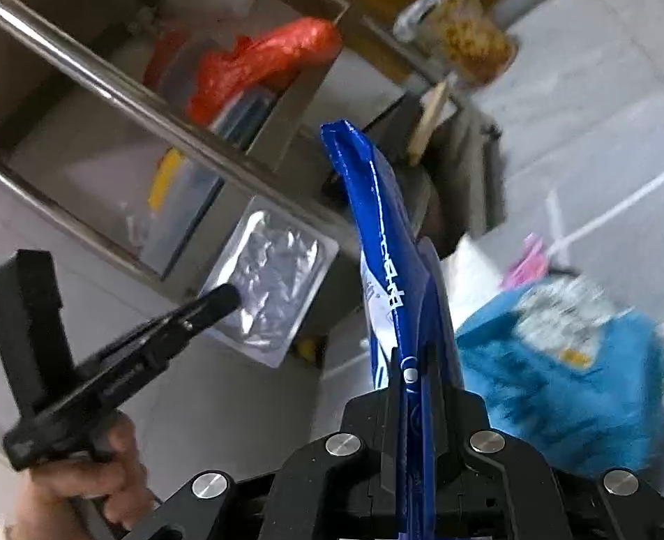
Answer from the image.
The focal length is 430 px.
Input: Estimate how far from the lens the spot at [134, 190] is.
Output: About 784 millimetres from the camera.
Input: the spot at [644, 26] or the spot at [386, 474] nearer to camera
Output: The spot at [386, 474] is the nearer one.
Input: The spot at [416, 410] is it farther from camera than the spot at [615, 85]?
Output: No
